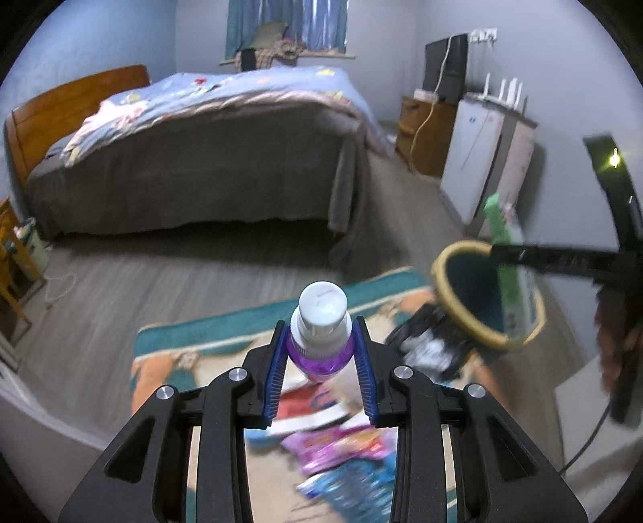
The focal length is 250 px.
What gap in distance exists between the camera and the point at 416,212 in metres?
1.080

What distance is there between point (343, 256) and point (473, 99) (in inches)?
35.83

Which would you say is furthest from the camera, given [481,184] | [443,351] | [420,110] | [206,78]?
[206,78]

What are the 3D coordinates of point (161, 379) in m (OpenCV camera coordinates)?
(-0.229, 0.162, 0.273)

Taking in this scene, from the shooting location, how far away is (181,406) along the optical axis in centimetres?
6.0

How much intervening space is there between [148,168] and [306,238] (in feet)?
2.056

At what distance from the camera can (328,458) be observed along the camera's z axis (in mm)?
211

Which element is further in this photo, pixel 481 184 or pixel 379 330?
pixel 481 184

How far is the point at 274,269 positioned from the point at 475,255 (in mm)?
578

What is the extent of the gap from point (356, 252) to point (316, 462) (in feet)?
2.314

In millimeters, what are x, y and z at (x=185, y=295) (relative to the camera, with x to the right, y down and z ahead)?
(-421, 93, 677)

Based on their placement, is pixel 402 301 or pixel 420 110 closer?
pixel 402 301

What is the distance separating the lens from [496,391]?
26.9 centimetres

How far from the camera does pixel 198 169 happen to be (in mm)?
638

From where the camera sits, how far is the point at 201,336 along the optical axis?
0.326 m

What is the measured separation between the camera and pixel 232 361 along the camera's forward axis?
31.1cm

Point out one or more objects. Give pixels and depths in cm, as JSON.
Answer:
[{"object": "purple spray bottle", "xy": [322, 342], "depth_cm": 9.6}]

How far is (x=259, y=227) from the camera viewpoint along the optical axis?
0.933 m
